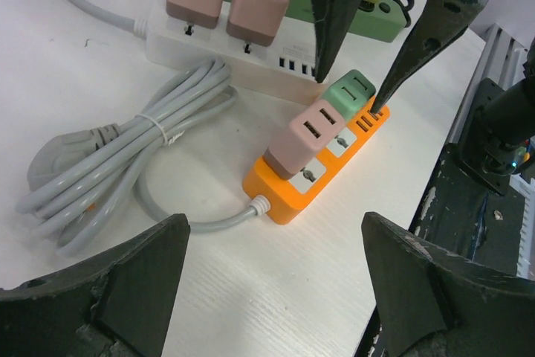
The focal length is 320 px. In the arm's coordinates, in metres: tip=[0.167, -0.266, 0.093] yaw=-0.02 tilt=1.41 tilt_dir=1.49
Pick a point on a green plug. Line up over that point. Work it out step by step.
Green plug: at (348, 92)
Where the gripper would land: (234, 265)
Offset right in the picture ≈ 0.058 m
Offset up in the picture ≈ 0.106 m
Picture right, in the arm's axes = (cos(yaw), sin(yaw)) = (cos(-0.02), sin(-0.02)) = (1.000, -0.020)
Picture up, in the arm's axes = (-sin(yaw), cos(yaw)) = (0.020, 1.000)
Move = offset right · picture right + offset up · picture up = 0.058 · (1.000, -0.020) + 0.106 · (0.020, 1.000) = (0.060, 0.105) m
Goal = tip + move = (0.167, -0.266) + (0.060, 0.105) = (0.227, -0.161) m
Distance to move = √(0.060² + 0.105²) = 0.121 m
Lined up already (within 0.02 m)? 0.121 ≥ 0.02, so no
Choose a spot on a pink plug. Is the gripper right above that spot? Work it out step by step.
Pink plug: at (303, 137)
Where the gripper would land: (234, 265)
Offset right in the picture ≈ 0.021 m
Offset up in the picture ≈ 0.058 m
Picture right, in the arm's axes = (cos(yaw), sin(yaw)) = (cos(-0.02), sin(-0.02)) = (1.000, -0.020)
Picture up, in the arm's axes = (-sin(yaw), cos(yaw)) = (0.020, 1.000)
Move = offset right · picture right + offset up · picture up = 0.021 · (1.000, -0.020) + 0.058 · (0.020, 1.000) = (0.022, 0.058) m
Goal = tip + move = (0.167, -0.266) + (0.022, 0.058) = (0.189, -0.208) m
Distance to move = √(0.022² + 0.058²) = 0.062 m
Lined up (within 0.02 m)? 0.062 ≥ 0.02, so no
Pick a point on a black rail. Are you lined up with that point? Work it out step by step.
Black rail: at (472, 216)
Where the gripper would land: (234, 265)
Offset right in the picture ≈ 0.247 m
Offset up in the picture ≈ 0.070 m
Picture right, in the arm's axes = (cos(yaw), sin(yaw)) = (cos(-0.02), sin(-0.02)) = (1.000, -0.020)
Picture up, in the arm's axes = (-sin(yaw), cos(yaw)) = (0.020, 1.000)
Move = offset right · picture right + offset up · picture up = 0.247 · (1.000, -0.020) + 0.070 · (0.020, 1.000) = (0.248, 0.065) m
Goal = tip + move = (0.167, -0.266) + (0.248, 0.065) = (0.415, -0.201) m
Distance to move = √(0.248² + 0.065²) = 0.256 m
Lined up (within 0.02 m)? 0.256 ≥ 0.02, so no
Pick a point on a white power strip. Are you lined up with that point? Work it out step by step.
White power strip: at (222, 52)
Where the gripper would land: (234, 265)
Offset right in the picture ≈ -0.028 m
Offset up in the picture ≈ 0.161 m
Picture right, in the arm's axes = (cos(yaw), sin(yaw)) = (cos(-0.02), sin(-0.02)) = (1.000, -0.020)
Picture up, in the arm's axes = (-sin(yaw), cos(yaw)) = (0.020, 1.000)
Move = offset right · picture right + offset up · picture up = -0.028 · (1.000, -0.020) + 0.161 · (0.020, 1.000) = (-0.025, 0.162) m
Goal = tip + move = (0.167, -0.266) + (-0.025, 0.162) = (0.142, -0.104) m
Distance to move = √((-0.025)² + 0.162²) = 0.164 m
Lined up (within 0.02 m)? 0.164 ≥ 0.02, so no
